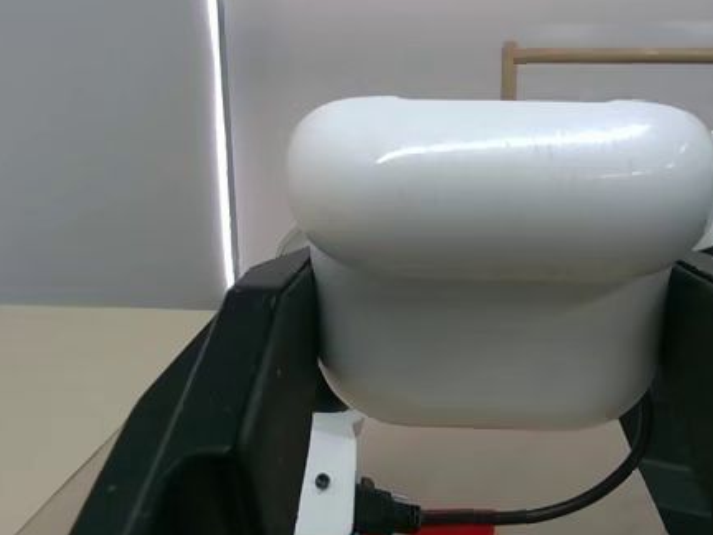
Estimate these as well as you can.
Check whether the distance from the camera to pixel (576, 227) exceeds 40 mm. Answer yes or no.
Yes.

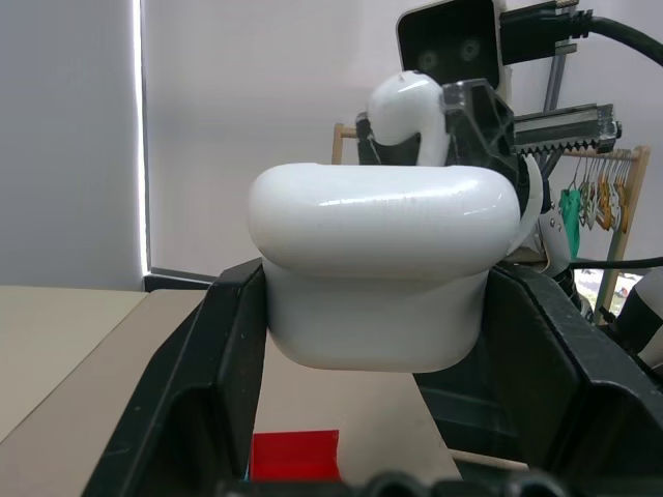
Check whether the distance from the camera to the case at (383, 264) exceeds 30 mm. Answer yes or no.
Yes.

